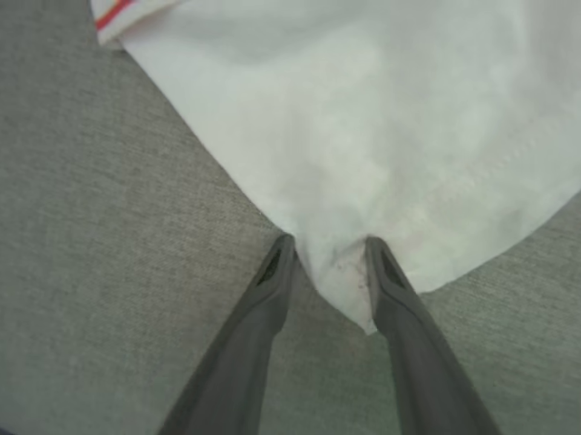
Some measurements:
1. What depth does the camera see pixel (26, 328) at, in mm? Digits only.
101
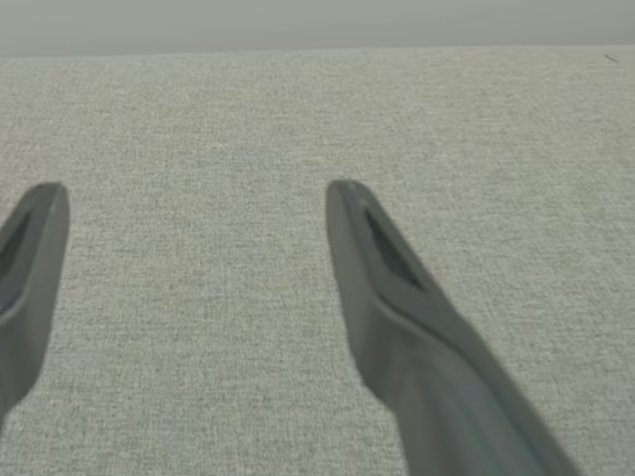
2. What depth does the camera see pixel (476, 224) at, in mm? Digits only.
324
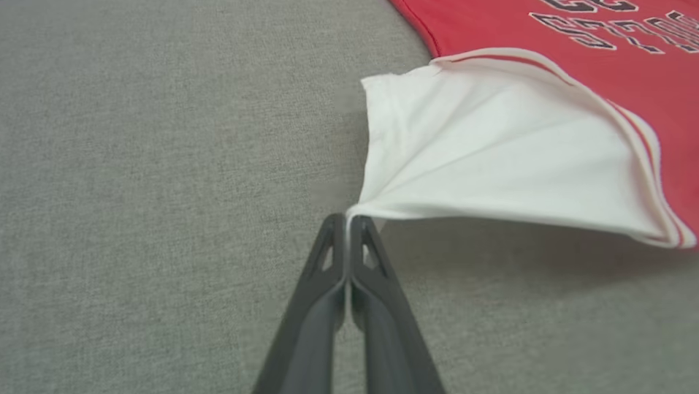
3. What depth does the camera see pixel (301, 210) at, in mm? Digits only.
180
